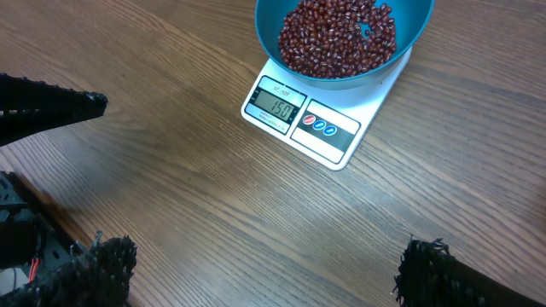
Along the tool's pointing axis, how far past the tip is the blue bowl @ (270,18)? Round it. roughly 27 cm
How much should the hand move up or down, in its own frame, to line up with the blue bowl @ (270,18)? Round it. up 8 cm
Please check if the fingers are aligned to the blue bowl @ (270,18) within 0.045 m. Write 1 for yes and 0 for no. 0
